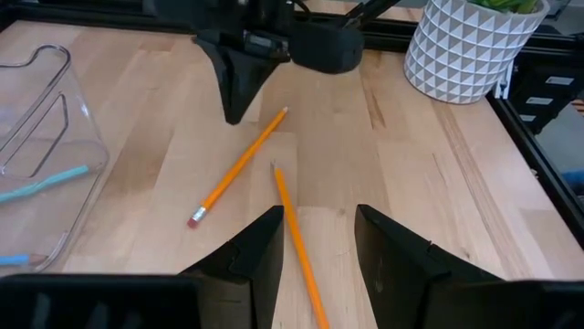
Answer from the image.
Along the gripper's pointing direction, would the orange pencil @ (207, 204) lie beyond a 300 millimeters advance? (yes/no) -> No.
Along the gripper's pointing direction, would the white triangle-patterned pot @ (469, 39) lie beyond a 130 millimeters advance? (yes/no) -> Yes.
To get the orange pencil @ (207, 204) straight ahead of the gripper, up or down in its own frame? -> Down.
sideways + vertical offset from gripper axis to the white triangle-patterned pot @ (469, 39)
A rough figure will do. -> Right: 193 millimeters, up: 79 millimeters.
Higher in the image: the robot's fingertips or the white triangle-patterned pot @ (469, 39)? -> The white triangle-patterned pot @ (469, 39).
